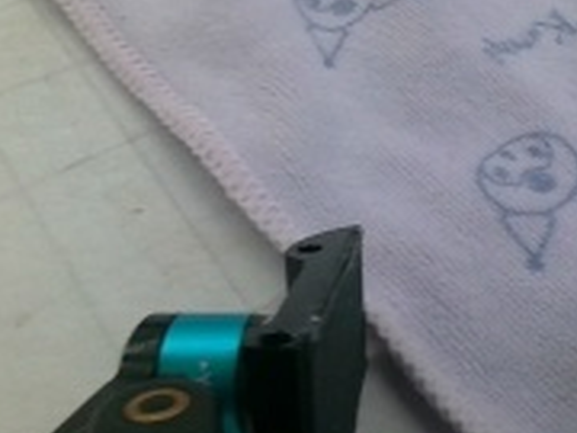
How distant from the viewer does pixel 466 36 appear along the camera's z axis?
13.8 centimetres

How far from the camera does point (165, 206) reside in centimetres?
12.7

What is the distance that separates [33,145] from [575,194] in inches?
3.79

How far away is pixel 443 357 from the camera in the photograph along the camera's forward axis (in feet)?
0.299

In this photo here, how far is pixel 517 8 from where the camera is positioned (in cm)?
14.6

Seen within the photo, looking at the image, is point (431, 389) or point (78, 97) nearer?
point (431, 389)

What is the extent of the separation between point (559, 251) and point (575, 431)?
28 millimetres

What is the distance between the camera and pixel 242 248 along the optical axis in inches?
4.77

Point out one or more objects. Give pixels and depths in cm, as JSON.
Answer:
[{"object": "hem", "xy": [245, 187], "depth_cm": 11.4}]

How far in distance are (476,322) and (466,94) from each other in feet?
0.164

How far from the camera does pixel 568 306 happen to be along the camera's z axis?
0.093 metres

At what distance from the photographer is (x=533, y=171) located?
4.39 inches

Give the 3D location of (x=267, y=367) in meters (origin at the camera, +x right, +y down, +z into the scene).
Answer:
(-0.002, 0.015, 0.070)

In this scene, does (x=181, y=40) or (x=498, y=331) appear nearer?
(x=498, y=331)

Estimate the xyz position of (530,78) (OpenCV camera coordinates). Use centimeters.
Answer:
(4.6, -2.7, 12.9)

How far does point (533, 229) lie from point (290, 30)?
6.5cm

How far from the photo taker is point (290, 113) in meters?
0.123

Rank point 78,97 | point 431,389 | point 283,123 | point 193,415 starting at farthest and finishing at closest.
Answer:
point 78,97 > point 283,123 > point 431,389 > point 193,415
